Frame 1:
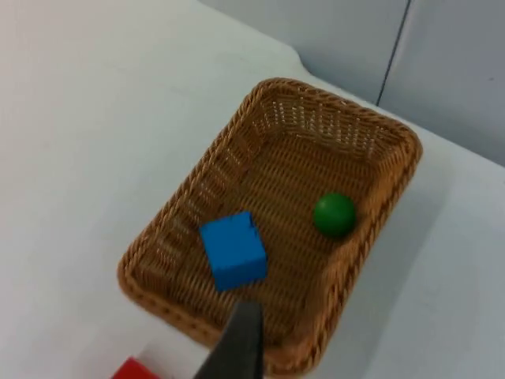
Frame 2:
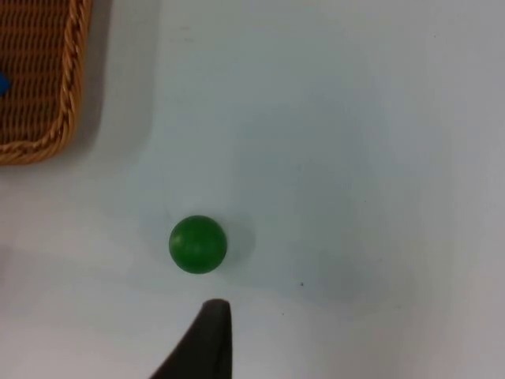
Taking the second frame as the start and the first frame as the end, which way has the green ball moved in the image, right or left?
right
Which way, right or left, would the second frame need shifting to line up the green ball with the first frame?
right
